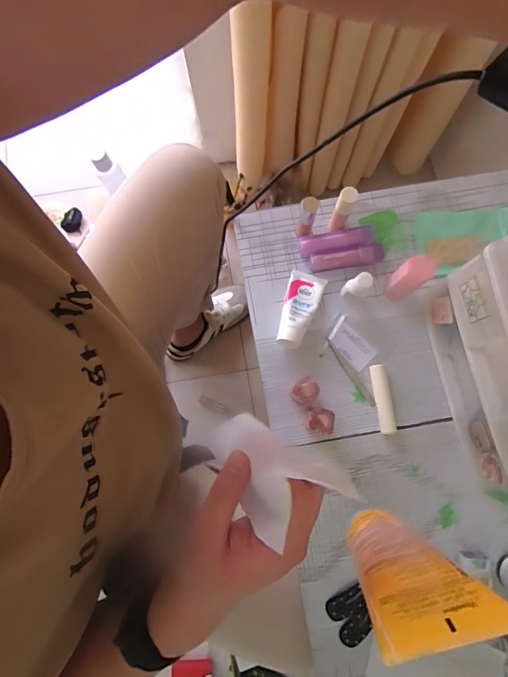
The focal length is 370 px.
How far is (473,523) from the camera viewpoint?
0.414 metres

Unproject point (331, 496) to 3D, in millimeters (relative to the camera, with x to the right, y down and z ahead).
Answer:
(87, 178, 420)

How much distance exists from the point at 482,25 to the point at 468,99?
81.2 centimetres

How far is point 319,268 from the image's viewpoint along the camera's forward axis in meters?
0.459

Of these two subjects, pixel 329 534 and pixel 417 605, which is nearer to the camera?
pixel 417 605

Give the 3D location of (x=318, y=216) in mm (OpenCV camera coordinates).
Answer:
(84, -158, 480)

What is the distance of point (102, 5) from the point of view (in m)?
0.180

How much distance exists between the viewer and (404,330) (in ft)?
1.496

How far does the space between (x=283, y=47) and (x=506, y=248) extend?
1.824 feet

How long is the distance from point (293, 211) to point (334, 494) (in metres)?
0.351

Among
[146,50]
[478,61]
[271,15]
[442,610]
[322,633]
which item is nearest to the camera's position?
[146,50]

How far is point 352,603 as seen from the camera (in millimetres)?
395

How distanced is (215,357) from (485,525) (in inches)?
28.27

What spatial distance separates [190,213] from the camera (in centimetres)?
58.6

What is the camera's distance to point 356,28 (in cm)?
59.0

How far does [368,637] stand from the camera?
1.291 ft

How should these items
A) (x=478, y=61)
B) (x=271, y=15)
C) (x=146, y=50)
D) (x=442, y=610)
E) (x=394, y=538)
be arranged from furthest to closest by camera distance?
1. (x=478, y=61)
2. (x=271, y=15)
3. (x=394, y=538)
4. (x=442, y=610)
5. (x=146, y=50)

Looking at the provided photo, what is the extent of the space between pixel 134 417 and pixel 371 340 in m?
0.292

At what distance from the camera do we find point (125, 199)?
0.550 m

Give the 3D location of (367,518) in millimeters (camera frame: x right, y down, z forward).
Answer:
(114, 181, 373)

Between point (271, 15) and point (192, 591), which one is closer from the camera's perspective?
point (192, 591)

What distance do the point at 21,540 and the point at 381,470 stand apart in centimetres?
35.0

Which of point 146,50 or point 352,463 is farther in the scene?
point 352,463
